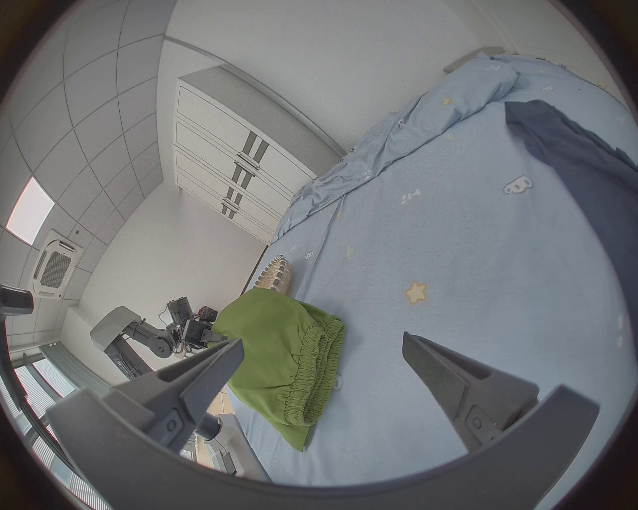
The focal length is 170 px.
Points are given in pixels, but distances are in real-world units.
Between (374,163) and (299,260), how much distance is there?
0.461 metres

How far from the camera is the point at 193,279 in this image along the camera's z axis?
2.859 m

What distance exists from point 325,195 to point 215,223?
3.131 meters

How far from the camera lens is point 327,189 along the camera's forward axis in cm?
78.8

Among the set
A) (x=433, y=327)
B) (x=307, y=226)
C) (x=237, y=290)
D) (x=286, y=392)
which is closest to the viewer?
(x=433, y=327)

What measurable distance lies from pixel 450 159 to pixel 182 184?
282.4 centimetres

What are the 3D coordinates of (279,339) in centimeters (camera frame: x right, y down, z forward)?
(-6.9, 15.0, 28.7)

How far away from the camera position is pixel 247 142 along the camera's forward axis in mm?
1200

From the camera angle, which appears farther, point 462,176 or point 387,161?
point 387,161

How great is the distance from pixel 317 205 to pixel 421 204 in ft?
1.964

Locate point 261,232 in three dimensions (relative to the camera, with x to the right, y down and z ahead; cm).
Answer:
(-80.4, -33.5, 236.0)

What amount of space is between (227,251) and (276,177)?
232.5 centimetres

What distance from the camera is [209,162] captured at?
1.477 metres

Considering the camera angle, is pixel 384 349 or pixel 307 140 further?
pixel 307 140

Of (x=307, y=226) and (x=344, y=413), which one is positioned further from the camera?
(x=307, y=226)

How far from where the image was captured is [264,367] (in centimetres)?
25.0

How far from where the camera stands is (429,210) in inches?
11.70

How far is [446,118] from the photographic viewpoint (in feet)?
1.120

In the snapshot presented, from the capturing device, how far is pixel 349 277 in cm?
38.7

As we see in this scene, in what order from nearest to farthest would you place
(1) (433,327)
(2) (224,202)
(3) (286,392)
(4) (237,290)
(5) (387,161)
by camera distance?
(1) (433,327) < (3) (286,392) < (5) (387,161) < (2) (224,202) < (4) (237,290)

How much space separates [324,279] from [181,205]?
12.407 feet

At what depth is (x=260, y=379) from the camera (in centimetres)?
23.7

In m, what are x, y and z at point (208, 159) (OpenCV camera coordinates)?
(-1.132, -0.989, 1.442)
